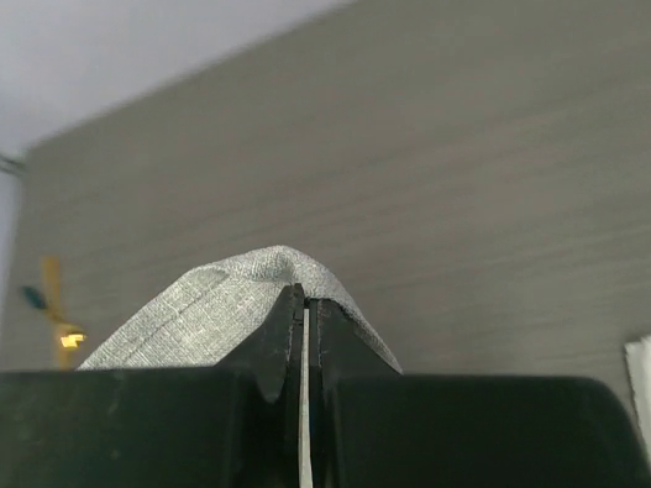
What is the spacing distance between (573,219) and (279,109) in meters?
0.40

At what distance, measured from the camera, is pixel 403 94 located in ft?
1.93

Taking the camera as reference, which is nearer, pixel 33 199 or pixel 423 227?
pixel 423 227

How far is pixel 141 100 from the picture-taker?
2.647 ft

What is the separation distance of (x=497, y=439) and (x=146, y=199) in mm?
759

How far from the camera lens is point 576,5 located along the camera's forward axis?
526 mm

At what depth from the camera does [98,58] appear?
0.74m

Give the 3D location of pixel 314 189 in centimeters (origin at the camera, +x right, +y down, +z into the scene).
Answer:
(-1.4, -6.8, 60.3)

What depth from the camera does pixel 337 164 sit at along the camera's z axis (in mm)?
599

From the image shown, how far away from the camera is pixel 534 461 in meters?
0.03

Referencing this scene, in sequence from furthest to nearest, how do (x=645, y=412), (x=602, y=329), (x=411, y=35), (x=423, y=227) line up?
1. (x=411, y=35)
2. (x=423, y=227)
3. (x=602, y=329)
4. (x=645, y=412)

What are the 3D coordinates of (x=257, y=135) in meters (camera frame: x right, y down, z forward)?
(-0.095, -0.151, 0.671)

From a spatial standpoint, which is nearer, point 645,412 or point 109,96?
point 645,412

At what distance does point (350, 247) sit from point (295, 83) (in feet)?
0.86

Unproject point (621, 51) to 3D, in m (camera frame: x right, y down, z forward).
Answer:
(0.301, -0.196, 0.491)

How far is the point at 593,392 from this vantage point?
0.115 ft

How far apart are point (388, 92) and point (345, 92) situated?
0.06m

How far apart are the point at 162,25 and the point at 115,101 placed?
210mm

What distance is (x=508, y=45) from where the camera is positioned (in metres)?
0.55

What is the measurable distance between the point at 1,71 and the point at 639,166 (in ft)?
2.89

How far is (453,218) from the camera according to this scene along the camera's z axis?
0.52 meters

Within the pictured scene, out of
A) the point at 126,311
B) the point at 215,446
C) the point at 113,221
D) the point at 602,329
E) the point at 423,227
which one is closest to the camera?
the point at 215,446

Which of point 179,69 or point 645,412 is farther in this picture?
point 179,69
